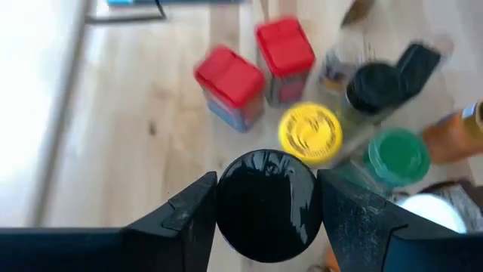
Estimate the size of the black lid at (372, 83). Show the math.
Real size ~ 4.1 cm
Opposite edges: (363, 65), (384, 107)
Size in the image = sqrt((384 - 363)**2 + (107 - 65)**2) = 47 px
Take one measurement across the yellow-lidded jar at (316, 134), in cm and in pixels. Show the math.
Real size ~ 4.9 cm
Opposite edges: (283, 116), (339, 148)
Size in the image = sqrt((339 - 283)**2 + (148 - 116)**2) = 64 px
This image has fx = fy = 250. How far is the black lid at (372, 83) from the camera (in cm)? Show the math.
Distance from the camera = focal length * real size / size in the image = 250 * 4.1 / 47 = 21.8 cm
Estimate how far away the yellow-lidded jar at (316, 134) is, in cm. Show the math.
Distance from the camera = focal length * real size / size in the image = 250 * 4.9 / 64 = 19.1 cm
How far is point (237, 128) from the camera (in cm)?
30.3
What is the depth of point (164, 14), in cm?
37.4
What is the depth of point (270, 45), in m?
0.250
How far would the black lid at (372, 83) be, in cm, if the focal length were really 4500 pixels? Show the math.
Distance from the camera = focal length * real size / size in the image = 4500 * 4.1 / 47 = 392.6 cm
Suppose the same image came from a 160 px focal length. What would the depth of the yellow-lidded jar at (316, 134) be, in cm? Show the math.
Distance from the camera = focal length * real size / size in the image = 160 * 4.9 / 64 = 12.2 cm
